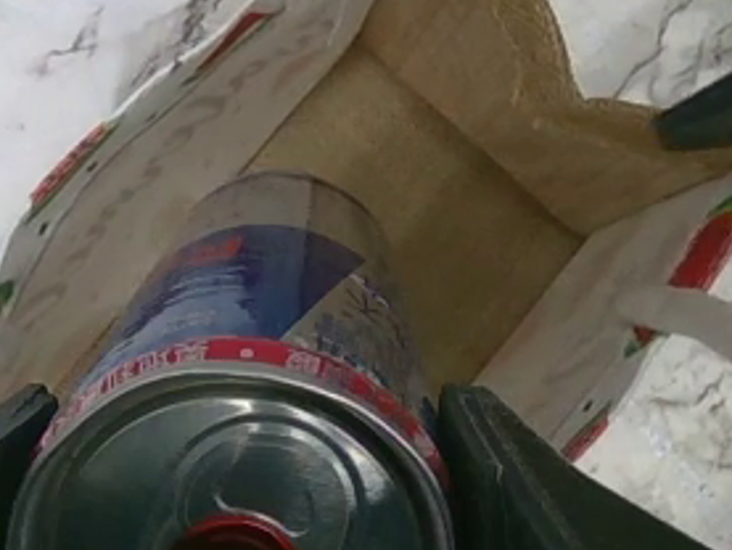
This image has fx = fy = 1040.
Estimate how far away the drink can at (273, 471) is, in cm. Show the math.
Actual span ≈ 4.7 cm
Edges: (10, 520), (431, 442)
Span in pixels = √((431 − 10)² + (520 − 442)²) = 428 px
Distance from the camera = focal length × actual span ÷ span in pixels = 1040 × 4.7 ÷ 428 = 11.4 cm
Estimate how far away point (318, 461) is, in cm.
11.5
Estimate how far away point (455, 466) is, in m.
0.13
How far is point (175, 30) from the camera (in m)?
0.38
